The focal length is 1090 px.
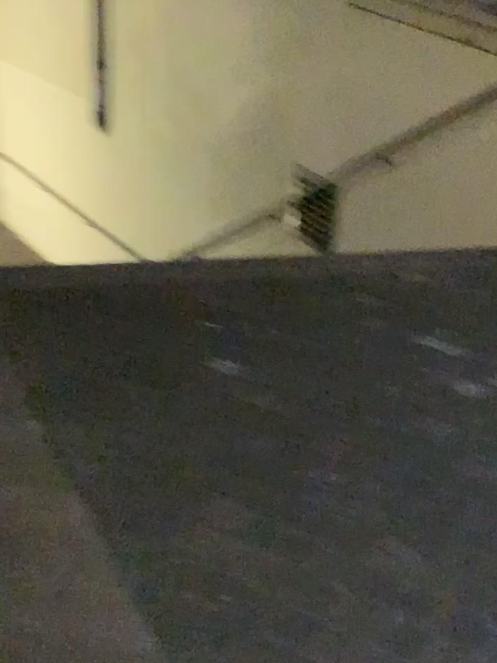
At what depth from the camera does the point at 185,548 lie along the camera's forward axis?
7.79 ft

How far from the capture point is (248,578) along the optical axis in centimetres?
227

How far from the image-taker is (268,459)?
277cm

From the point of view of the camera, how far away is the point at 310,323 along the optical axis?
12.2 feet

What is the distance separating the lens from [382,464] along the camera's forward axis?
277 cm

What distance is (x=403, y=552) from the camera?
7.82ft

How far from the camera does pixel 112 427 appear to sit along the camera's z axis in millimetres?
2904

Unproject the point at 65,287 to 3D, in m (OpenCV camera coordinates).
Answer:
(-0.63, -0.15, 3.90)

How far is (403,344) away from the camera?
356cm

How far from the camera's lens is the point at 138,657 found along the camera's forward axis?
2021mm
